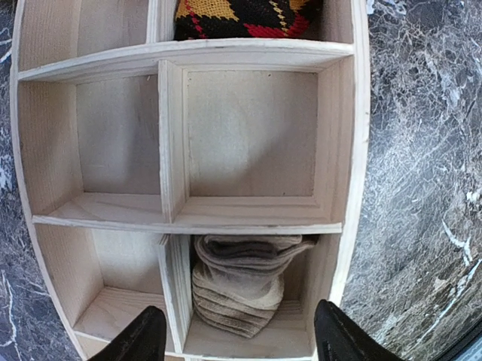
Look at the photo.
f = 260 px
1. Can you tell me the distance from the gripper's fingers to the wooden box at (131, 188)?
around 10.1 cm
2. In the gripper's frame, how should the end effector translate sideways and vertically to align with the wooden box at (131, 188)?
left: 6.6 cm, then up: 2.2 cm
